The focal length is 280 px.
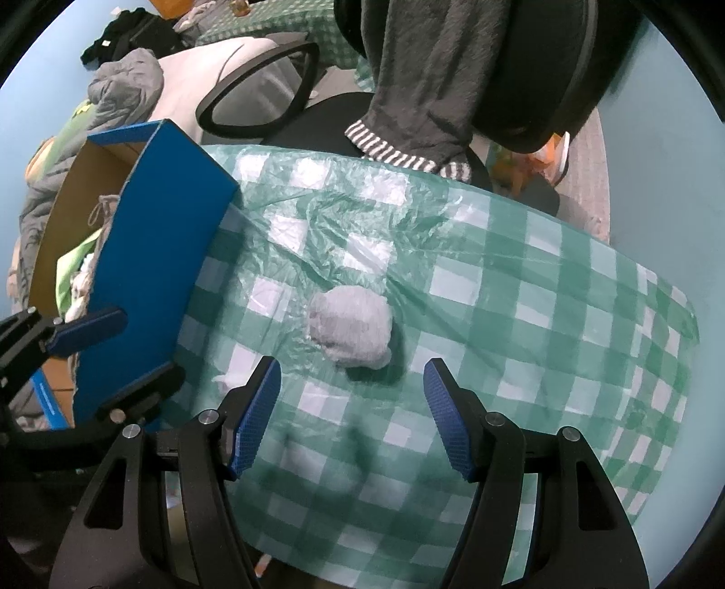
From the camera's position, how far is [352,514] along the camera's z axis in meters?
0.18

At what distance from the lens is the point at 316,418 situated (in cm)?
19.8

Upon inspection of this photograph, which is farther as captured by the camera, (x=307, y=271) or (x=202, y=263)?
(x=202, y=263)

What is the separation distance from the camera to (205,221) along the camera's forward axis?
221 mm

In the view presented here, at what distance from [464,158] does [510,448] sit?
0.46 meters

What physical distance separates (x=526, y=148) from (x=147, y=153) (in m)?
0.44

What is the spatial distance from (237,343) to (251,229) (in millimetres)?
100

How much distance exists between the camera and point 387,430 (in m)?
0.19

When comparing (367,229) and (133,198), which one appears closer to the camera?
(133,198)

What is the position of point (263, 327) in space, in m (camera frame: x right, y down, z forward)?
(-0.070, 0.027, 0.216)

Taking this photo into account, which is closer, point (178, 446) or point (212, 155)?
point (178, 446)

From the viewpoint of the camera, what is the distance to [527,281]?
0.18 meters

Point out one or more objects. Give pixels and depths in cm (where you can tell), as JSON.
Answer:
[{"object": "green checked tablecloth", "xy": [521, 326], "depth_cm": 18.1}, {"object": "light blue wall", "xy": [671, 157]}, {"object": "grey balled sock", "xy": [350, 328], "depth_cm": 15.8}, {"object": "dark grey garment", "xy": [435, 69], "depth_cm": 31.7}]

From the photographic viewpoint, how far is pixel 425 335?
194 mm

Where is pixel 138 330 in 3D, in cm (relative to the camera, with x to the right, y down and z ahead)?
(-17.3, 2.9, 17.8)

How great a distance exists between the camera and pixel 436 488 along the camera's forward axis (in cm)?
17.1

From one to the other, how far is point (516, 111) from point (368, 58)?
0.30 metres

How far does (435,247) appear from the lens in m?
0.20
